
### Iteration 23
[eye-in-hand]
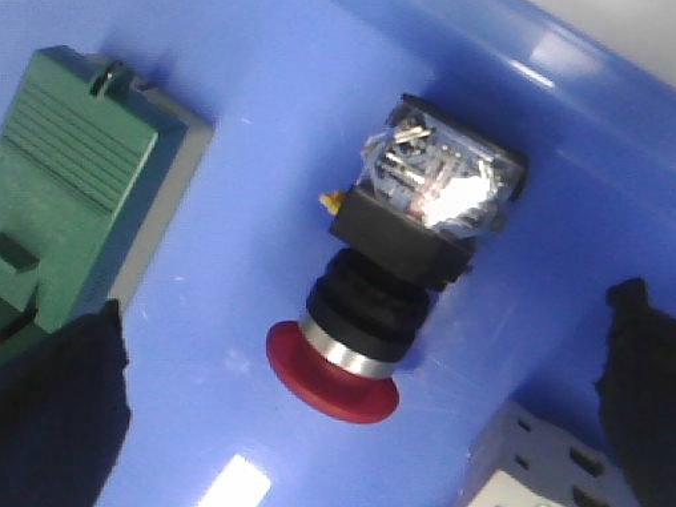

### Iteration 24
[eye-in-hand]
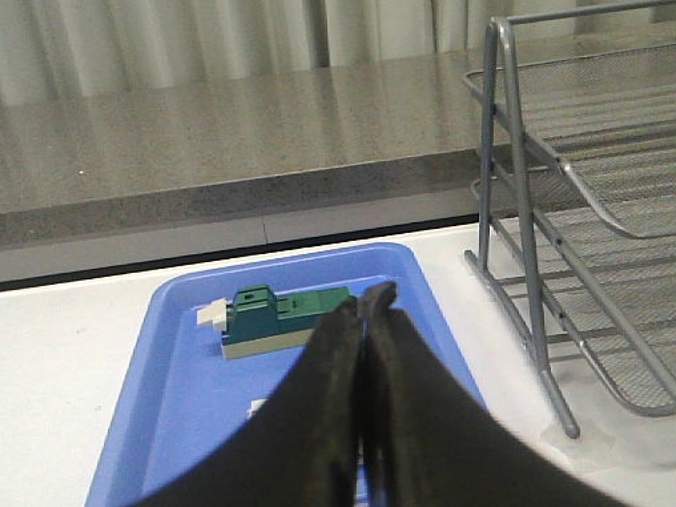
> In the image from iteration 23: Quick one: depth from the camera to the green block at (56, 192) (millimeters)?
181
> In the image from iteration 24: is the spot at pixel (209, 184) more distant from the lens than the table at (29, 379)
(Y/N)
Y
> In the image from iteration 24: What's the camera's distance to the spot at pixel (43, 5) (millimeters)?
1199
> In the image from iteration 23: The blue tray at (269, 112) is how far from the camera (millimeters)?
189
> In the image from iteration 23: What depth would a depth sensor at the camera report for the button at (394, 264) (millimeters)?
157
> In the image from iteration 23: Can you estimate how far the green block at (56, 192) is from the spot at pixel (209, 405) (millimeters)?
83
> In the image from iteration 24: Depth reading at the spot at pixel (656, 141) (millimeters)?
522
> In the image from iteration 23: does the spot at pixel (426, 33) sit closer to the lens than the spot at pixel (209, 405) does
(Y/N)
Y
